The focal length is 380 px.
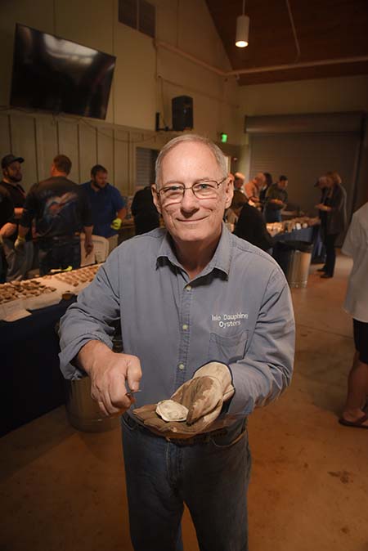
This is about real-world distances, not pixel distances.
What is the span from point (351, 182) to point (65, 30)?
732 cm

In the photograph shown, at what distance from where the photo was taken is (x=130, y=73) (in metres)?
7.38

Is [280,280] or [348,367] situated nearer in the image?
[280,280]

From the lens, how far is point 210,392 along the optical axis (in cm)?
90

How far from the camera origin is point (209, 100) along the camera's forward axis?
9.84 metres

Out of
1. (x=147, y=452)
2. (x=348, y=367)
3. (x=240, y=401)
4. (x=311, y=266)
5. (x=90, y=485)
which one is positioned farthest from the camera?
(x=311, y=266)

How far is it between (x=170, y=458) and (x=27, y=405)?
1.84 metres

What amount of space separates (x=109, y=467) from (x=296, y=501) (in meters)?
1.13

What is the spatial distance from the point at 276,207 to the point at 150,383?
21.4 feet

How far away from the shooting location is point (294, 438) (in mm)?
2705

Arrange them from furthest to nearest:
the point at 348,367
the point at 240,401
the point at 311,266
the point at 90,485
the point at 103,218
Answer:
the point at 311,266 → the point at 103,218 → the point at 348,367 → the point at 90,485 → the point at 240,401

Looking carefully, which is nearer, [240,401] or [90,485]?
[240,401]

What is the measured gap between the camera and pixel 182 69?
8.67 metres

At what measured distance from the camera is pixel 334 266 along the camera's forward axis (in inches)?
281

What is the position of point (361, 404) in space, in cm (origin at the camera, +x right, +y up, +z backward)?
(134, -97, -287)

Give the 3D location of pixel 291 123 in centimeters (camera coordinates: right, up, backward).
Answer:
(282, 397, -997)

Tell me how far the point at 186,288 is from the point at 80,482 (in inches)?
67.2

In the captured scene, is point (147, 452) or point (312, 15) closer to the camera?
point (147, 452)

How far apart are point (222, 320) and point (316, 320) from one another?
4.14 metres

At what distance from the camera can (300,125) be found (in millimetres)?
9875

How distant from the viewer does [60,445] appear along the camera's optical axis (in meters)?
2.54

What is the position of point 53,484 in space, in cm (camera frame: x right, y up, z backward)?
(-76, -122, -223)

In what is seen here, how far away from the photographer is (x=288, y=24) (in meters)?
8.47
